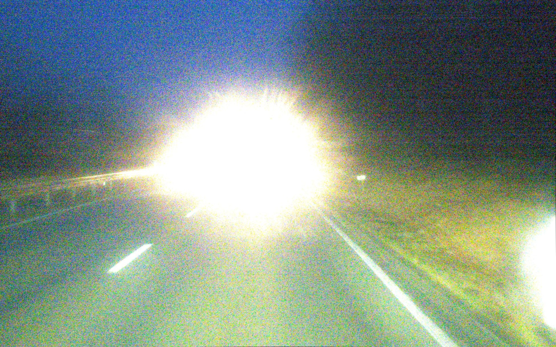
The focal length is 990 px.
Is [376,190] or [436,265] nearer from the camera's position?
[436,265]

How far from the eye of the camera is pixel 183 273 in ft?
41.7

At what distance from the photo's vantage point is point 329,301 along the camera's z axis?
10485 mm

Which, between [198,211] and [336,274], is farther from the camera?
[198,211]

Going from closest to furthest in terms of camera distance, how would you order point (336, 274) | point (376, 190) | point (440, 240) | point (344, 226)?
point (336, 274), point (440, 240), point (344, 226), point (376, 190)

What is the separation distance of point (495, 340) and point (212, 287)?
4108 millimetres

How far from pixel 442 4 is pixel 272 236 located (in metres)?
16.4

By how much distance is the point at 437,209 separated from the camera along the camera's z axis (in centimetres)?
2199

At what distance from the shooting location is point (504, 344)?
798 cm

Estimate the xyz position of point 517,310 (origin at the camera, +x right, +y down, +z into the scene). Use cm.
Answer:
(213, 124, 876)

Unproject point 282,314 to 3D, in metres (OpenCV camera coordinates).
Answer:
(0.06, 1.38, 9.49)

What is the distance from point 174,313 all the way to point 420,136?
1276 inches

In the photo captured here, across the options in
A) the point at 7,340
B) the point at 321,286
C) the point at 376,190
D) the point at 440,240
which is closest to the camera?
the point at 7,340

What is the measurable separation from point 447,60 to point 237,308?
2668 centimetres

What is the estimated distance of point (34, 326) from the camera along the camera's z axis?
28.7ft

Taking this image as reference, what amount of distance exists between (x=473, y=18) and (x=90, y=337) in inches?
956

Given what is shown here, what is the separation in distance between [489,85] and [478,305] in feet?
78.9

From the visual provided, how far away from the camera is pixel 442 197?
2393 cm

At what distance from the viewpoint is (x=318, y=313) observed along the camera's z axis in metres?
9.67

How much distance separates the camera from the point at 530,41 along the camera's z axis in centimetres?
2454

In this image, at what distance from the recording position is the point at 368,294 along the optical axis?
35.0ft

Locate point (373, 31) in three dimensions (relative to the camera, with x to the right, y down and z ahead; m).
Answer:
(4.20, -5.94, 42.78)

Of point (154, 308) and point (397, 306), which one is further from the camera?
point (397, 306)
